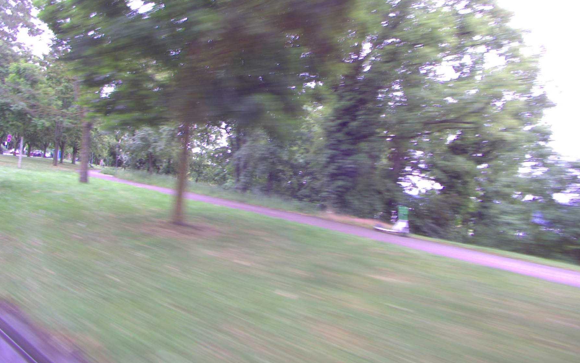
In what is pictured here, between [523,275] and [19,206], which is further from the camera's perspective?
[19,206]

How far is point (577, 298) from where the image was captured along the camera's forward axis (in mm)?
5288

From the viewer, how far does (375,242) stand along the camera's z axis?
28.7 feet

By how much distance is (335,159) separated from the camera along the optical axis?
14692 mm

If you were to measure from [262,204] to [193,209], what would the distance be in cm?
733

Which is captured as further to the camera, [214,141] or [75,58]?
[214,141]

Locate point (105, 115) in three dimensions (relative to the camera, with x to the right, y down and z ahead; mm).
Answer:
(-4245, -1457, 7406)

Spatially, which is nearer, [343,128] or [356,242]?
[356,242]

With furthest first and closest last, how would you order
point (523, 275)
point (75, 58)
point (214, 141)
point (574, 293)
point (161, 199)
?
point (214, 141)
point (161, 199)
point (523, 275)
point (574, 293)
point (75, 58)

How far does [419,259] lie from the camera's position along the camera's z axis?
701cm

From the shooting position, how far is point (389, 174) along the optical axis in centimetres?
1933

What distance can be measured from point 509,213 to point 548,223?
277 cm

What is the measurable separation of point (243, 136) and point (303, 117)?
3.96 metres

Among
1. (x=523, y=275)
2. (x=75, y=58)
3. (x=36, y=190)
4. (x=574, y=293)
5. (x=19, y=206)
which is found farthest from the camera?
(x=36, y=190)

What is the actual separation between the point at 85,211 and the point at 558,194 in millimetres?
18134

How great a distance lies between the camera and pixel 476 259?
8.83 m

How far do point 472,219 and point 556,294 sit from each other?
26.0 meters

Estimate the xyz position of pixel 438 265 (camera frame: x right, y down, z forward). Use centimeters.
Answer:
(305, 167, 652)

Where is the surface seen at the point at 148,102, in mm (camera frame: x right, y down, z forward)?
(-3862, -2061, 8818)

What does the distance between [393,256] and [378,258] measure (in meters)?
0.53

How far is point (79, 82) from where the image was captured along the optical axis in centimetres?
591

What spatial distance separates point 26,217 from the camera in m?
6.62

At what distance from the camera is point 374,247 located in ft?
25.7
